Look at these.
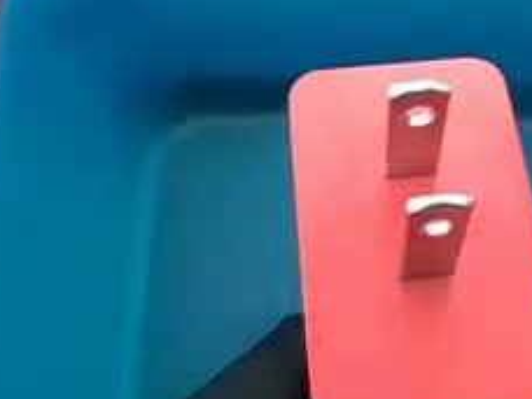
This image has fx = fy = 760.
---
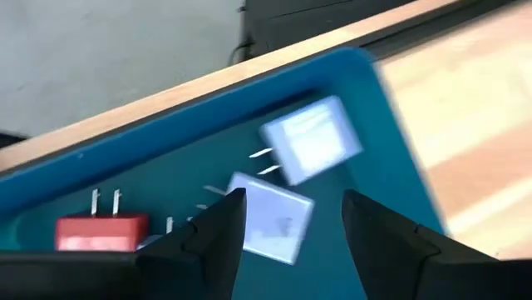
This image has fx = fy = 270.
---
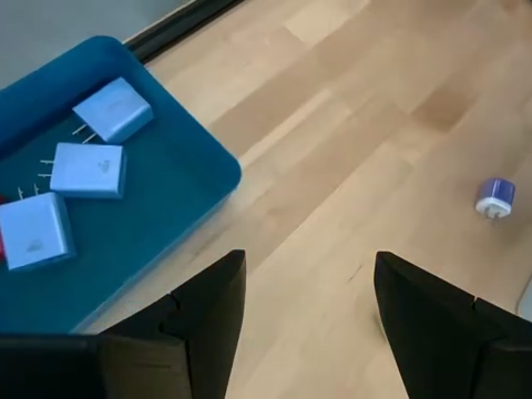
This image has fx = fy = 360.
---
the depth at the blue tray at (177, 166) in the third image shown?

About 36.7 cm

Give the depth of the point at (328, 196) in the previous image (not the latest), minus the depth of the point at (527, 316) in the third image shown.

-15.6 cm

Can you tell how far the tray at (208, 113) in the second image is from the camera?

About 15.3 cm

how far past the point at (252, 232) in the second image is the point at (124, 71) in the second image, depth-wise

About 79.8 cm

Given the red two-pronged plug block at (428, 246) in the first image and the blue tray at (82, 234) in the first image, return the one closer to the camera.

The red two-pronged plug block

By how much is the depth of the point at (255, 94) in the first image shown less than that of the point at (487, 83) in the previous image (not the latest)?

5.9 cm

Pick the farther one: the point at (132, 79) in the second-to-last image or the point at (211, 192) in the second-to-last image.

The point at (132, 79) in the second-to-last image

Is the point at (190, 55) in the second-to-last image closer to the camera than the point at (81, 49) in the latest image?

Nope

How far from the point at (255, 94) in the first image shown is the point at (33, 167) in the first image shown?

About 6.1 cm

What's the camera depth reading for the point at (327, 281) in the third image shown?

About 35.8 cm

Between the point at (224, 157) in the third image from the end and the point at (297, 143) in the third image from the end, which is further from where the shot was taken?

The point at (224, 157) in the third image from the end

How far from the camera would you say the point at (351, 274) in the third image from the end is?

About 8.4 cm

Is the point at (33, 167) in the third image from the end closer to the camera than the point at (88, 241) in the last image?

Yep

